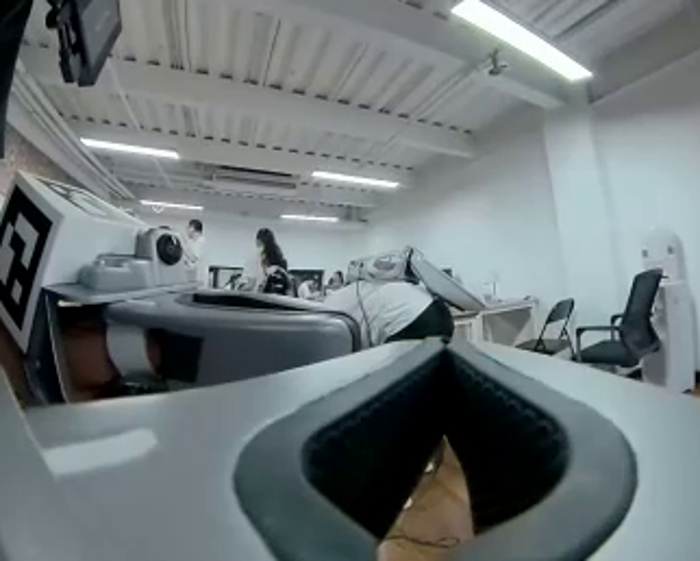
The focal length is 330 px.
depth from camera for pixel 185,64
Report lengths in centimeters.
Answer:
260.2 cm.
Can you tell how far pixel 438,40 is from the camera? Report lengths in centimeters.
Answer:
179.1 cm.
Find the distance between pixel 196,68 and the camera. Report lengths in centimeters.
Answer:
263.9 cm.
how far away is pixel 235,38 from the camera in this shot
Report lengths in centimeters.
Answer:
222.1 cm.
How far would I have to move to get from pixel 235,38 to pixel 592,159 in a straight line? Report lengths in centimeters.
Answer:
309.9 cm.
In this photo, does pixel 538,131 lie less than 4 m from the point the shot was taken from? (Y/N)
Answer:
Y.
